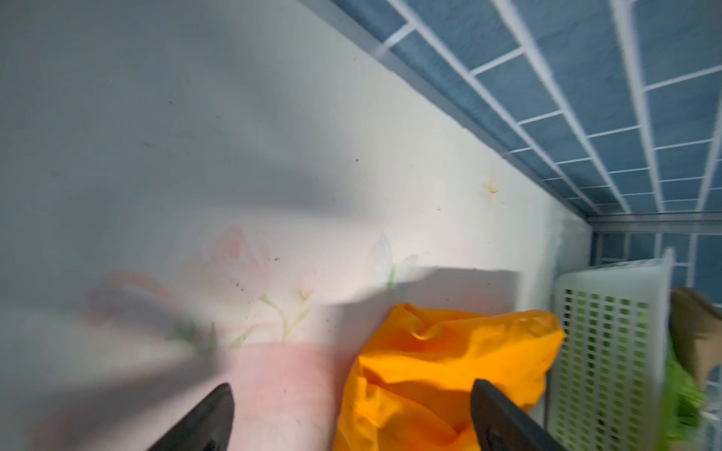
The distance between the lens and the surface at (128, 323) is 8.4 cm.
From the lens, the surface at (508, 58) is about 15.9 cm away.
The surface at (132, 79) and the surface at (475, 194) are 23.2 cm apart.
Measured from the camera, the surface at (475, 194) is 22.6 cm away.
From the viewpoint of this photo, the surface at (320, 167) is 12.7 cm away.
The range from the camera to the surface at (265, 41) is 10.8 cm.
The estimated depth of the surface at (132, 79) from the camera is 8.2 cm.
